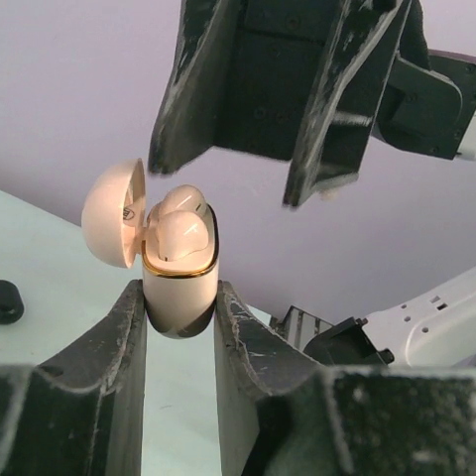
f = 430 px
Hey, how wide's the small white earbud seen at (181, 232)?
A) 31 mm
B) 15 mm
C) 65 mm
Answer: B
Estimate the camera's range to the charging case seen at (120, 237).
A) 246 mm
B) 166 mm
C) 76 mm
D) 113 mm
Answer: D
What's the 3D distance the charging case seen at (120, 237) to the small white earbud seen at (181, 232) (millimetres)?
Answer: 17 mm
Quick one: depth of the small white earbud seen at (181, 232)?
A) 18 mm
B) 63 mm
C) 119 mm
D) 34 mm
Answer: C
